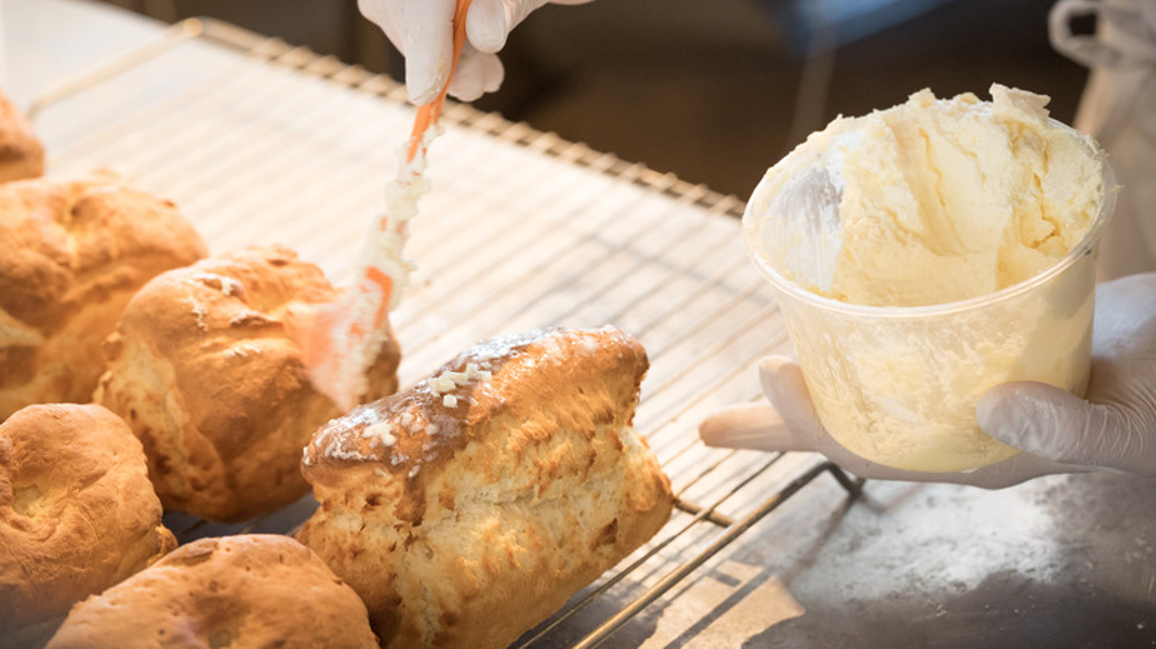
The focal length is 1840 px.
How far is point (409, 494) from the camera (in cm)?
57.8
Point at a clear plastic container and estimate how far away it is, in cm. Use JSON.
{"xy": [935, 353], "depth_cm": 57.0}
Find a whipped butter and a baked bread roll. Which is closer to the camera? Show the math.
Whipped butter: pixel (934, 265), depth ≈ 58.3 cm
Baked bread roll: pixel (224, 381), depth ≈ 65.0 cm
Compare the depths: 58.3 < 65.0
Closer: whipped butter
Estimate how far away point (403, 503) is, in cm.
58.0
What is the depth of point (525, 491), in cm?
59.7
